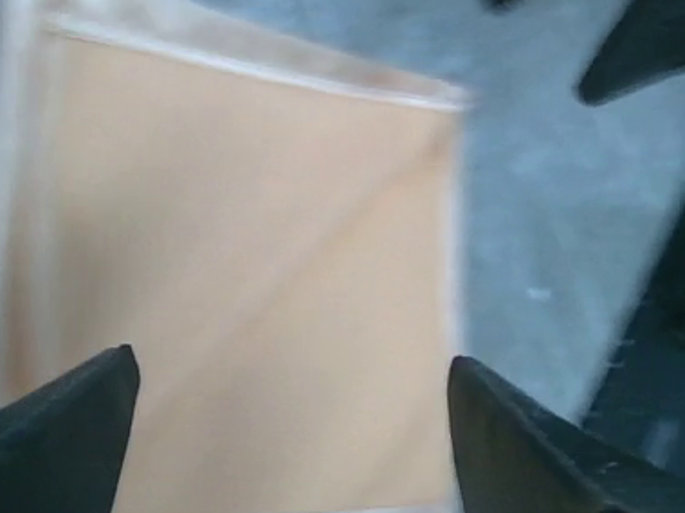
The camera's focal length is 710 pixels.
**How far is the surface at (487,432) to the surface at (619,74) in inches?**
7.5 in

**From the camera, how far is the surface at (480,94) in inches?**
17.4 in

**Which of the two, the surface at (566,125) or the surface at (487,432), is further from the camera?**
the surface at (566,125)

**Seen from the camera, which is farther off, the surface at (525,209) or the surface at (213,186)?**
the surface at (525,209)

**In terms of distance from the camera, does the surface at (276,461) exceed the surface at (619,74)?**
yes

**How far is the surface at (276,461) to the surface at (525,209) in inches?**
9.1 in

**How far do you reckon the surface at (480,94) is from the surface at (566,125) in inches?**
3.3 in

